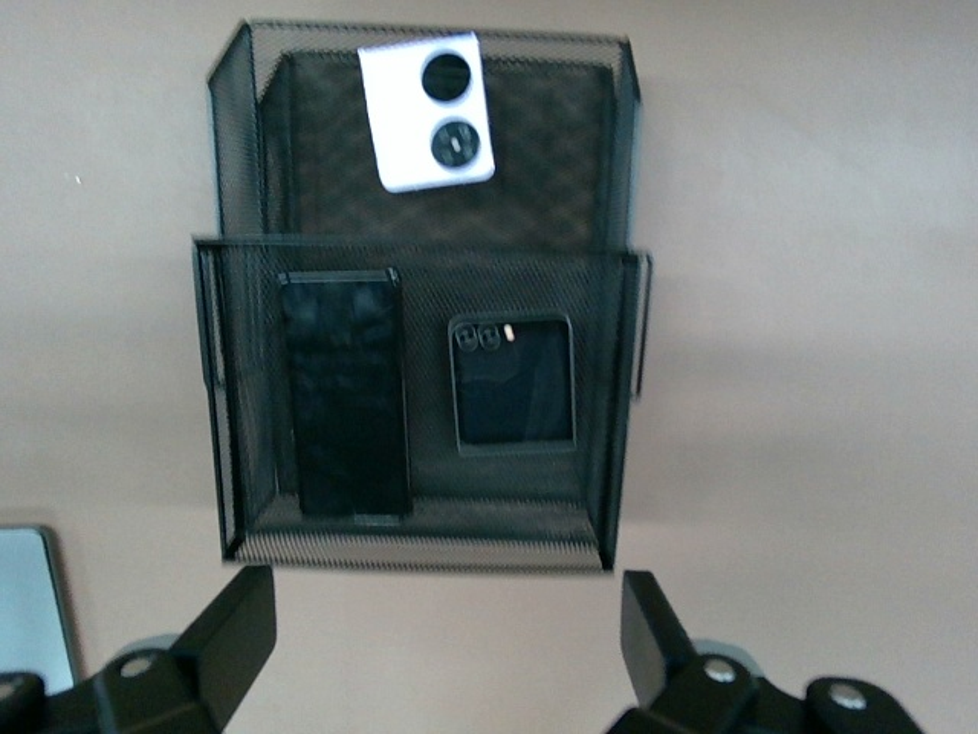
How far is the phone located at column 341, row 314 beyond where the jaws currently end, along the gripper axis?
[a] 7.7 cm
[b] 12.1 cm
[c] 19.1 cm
c

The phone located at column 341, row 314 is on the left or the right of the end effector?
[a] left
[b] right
a

